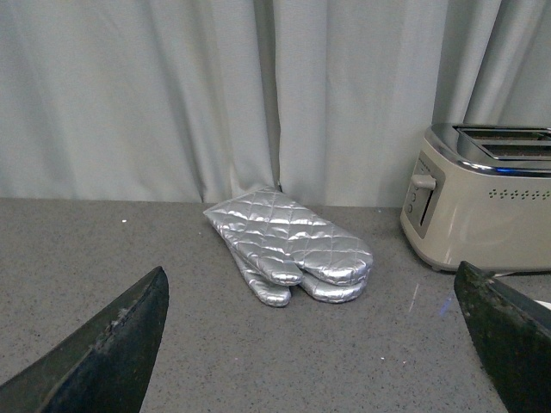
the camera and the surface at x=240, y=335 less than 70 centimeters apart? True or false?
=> True
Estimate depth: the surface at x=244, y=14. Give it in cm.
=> 48.6 centimeters, roughly.
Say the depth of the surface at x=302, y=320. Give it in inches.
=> Depth: 17.3 inches.
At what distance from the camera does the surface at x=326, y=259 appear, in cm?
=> About 47.4 centimeters from the camera.
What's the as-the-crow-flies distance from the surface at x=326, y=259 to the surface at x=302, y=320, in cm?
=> Looks like 8.9 centimeters.
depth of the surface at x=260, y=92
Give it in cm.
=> The surface at x=260, y=92 sits about 55.7 centimeters away.
